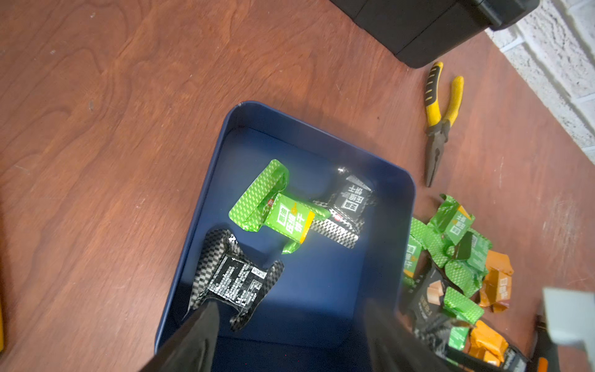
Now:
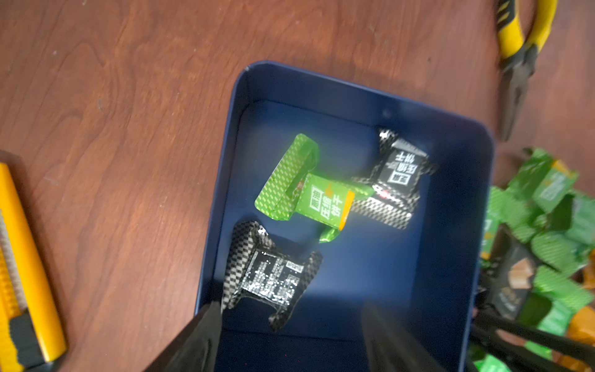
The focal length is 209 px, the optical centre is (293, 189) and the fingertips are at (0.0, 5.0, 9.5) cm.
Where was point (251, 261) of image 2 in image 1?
[220, 265]
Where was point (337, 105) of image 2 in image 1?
[307, 142]
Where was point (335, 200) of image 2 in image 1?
[298, 218]
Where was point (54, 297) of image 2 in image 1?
[1, 290]
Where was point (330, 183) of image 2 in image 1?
[296, 203]
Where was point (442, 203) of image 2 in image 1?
[381, 230]
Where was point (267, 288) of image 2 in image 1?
[232, 291]
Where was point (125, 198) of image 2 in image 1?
[101, 196]
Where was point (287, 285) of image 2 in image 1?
[250, 290]
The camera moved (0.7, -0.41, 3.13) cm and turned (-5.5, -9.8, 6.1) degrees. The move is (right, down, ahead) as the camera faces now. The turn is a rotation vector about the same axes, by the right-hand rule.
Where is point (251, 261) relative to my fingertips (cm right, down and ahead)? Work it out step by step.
Same point in image 1: (220, 265)
Lens distortion: small
Without the rotation = (220, 265) rotated by (5.5, 9.8, -6.1) degrees = (266, 245)
Parallax in y = 245 − 261 = -16 px
Pixels from centre = 245 − 189 = 56 px
Depth = (focal length × move down − pixels from centre × move ahead) ÷ parallax = (209 × (-0.41) − 56 × 3.13) ÷ (-16) = (-85.69 − 175.28) ÷ (-16) = -260.97 ÷ (-16) = 16.3 cm
Right of the camera ≈ -3.3 cm
Down from the camera ≈ 5.3 cm
Offset = (right, down, depth) − fingertips = (-3.3, 5.3, 16.3) − (0.0, 5.0, 9.5) = (-3.3, 0.3, 6.8) cm
Between the fingers? no
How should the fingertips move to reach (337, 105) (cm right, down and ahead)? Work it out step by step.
Same point in image 1: (307, 142)
Lens distortion: small, but non-square pixels can throw off triangulation
Estimated depth ≈ 16.2 cm
Right of the camera ≈ 3.4 cm
Down from the camera ≈ -6.1 cm
Offset = (right, down, depth) − fingertips = (3.4, -6.1, 16.2) − (0.0, 5.0, 9.5) = (3.4, -11.1, 6.7) cm
Between the fingers? no
